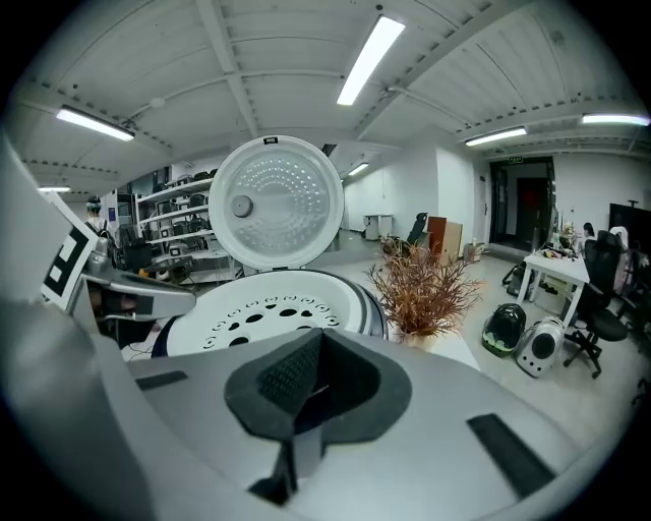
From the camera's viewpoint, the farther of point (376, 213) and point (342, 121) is point (376, 213).
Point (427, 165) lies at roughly 2.5 m from the camera.
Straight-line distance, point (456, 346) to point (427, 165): 3.4 m.
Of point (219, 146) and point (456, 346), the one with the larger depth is point (219, 146).
